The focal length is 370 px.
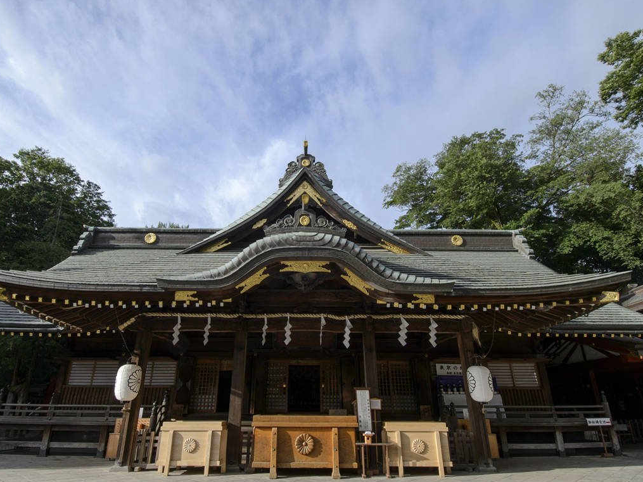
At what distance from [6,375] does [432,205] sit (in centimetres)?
2702

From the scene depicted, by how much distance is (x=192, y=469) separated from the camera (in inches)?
289

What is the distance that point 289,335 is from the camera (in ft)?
26.4

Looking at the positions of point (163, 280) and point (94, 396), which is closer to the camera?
point (163, 280)

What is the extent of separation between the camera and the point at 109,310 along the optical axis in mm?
8165

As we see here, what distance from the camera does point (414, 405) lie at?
11.1 m

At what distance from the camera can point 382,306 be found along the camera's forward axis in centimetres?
835

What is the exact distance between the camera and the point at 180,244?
13048mm

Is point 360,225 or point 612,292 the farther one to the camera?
point 360,225

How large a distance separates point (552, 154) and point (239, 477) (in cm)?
2828

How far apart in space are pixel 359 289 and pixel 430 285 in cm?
135

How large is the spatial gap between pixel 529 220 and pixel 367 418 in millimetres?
19889

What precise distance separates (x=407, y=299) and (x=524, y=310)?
9.32 ft

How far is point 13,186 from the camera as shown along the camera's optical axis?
24.2 meters

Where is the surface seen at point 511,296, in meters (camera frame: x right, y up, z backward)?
(3.71, -1.08, -7.48)

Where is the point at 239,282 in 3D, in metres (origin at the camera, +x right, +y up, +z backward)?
(-1.57, -0.79, -7.07)

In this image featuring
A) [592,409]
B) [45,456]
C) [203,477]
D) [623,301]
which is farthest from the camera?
[623,301]

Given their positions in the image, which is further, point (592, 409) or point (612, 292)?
point (592, 409)

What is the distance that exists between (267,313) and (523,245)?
10.2 metres

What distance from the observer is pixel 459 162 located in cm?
2631

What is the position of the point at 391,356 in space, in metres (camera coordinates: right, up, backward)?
(2.08, -3.45, -11.20)

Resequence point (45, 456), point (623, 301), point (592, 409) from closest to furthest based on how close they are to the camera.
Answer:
point (45, 456), point (592, 409), point (623, 301)

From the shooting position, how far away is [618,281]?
280 inches
